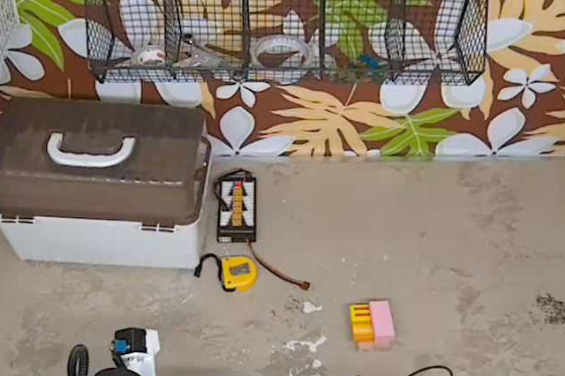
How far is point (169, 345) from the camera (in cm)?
99.2
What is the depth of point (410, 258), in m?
1.091
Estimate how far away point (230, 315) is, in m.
1.021
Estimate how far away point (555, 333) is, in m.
1.006
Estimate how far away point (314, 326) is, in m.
1.010
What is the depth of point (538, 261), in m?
1.087
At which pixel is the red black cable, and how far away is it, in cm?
(302, 283), 105.1 cm
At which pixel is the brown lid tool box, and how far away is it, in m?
(96, 200), 0.966 m
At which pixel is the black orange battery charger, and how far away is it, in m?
(236, 204), 1.142 m
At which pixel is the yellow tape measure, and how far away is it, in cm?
(240, 274), 104.2 cm
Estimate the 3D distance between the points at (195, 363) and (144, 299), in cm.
14.2
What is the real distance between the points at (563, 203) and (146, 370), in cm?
81.9
